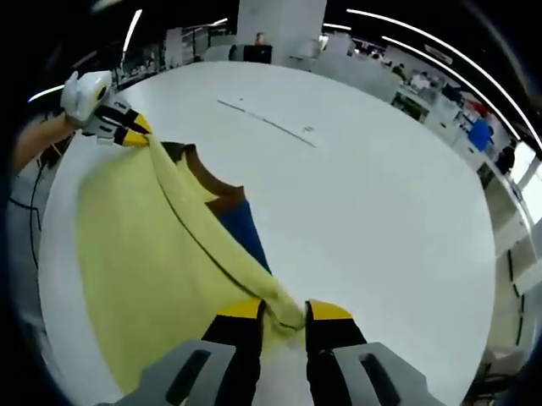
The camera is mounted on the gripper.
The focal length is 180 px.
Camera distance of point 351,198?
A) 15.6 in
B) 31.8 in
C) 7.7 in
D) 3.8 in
C) 7.7 in
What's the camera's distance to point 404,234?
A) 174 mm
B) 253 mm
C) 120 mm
A) 174 mm
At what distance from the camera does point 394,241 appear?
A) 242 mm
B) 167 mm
B) 167 mm
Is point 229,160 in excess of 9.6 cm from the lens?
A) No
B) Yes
B) Yes
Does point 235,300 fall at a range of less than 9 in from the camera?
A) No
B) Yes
B) Yes
